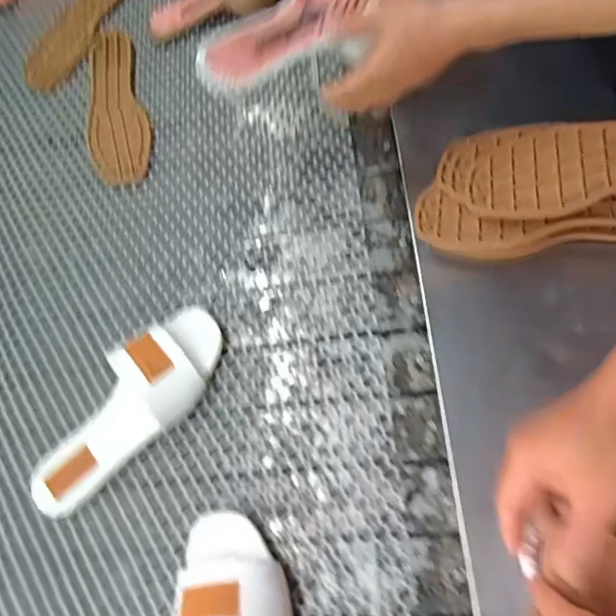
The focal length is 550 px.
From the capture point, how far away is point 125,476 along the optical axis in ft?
1.890

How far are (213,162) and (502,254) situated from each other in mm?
374

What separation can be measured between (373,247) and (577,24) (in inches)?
10.89

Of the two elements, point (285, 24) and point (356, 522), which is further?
point (285, 24)

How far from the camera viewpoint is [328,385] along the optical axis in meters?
0.566

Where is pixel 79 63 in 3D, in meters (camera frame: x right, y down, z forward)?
(-0.330, -0.353, 0.788)

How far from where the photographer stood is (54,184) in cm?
73.1

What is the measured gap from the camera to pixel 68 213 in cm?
70.8

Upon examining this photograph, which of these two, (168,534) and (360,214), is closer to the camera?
(168,534)

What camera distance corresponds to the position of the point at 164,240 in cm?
66.5

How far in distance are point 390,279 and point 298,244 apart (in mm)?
115

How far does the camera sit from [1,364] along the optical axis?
64.3 cm

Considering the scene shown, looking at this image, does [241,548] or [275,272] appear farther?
[275,272]

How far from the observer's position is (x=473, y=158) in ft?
1.745

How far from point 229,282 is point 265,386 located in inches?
5.22

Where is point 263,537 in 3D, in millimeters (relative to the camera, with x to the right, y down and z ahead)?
(-42, 221, 525)

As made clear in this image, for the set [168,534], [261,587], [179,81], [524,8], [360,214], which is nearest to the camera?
[524,8]

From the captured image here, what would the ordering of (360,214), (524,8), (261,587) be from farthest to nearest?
(360,214), (261,587), (524,8)

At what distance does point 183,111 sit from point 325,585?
1.957 ft

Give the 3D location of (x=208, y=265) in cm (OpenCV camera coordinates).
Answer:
(-11.6, -4.9, 63.9)

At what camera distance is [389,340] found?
57.1 centimetres

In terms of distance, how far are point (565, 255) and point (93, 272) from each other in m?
0.544

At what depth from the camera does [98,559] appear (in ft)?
1.806
